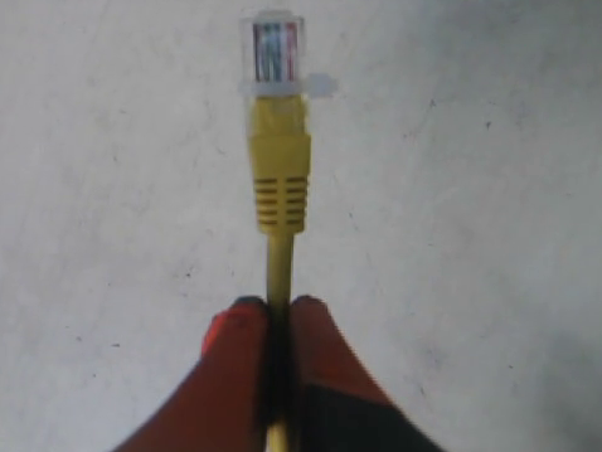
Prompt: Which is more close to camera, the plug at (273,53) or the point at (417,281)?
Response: The plug at (273,53)

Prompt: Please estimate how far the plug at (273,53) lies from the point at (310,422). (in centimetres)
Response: 5.8 cm

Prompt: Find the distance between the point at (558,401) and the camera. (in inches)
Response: 8.2 in

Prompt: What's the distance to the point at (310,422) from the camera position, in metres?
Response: 0.078 m

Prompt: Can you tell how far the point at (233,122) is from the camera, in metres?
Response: 0.210 m

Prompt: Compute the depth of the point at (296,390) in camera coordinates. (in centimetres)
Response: 9.1 cm

